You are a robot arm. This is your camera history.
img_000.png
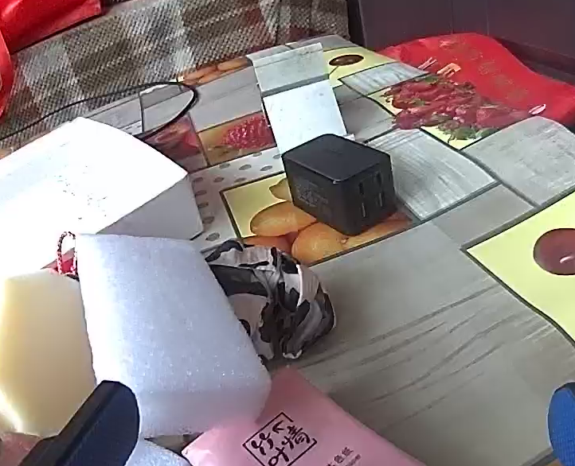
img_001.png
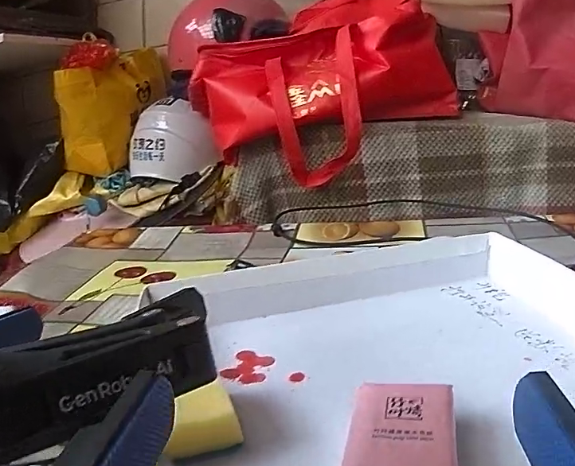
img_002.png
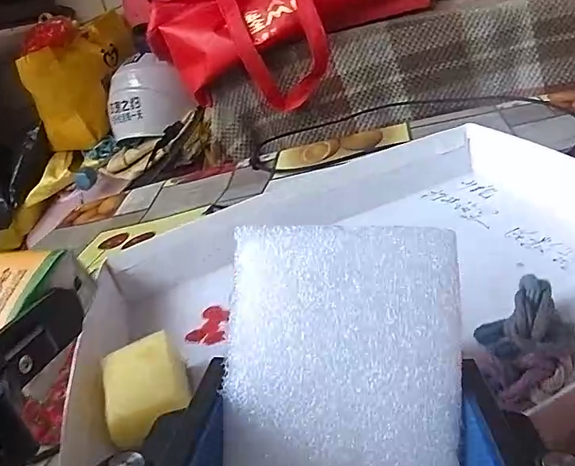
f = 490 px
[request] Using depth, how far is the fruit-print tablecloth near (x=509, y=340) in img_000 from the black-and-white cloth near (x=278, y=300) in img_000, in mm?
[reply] 99
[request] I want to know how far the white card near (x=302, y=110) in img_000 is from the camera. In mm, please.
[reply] 380
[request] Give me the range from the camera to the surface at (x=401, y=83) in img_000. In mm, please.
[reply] 450
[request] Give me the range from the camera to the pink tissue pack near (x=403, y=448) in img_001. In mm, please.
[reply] 193
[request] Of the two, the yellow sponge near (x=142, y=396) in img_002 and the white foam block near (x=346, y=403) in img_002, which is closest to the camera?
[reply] white foam block
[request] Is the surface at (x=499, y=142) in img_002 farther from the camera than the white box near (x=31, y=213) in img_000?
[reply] No
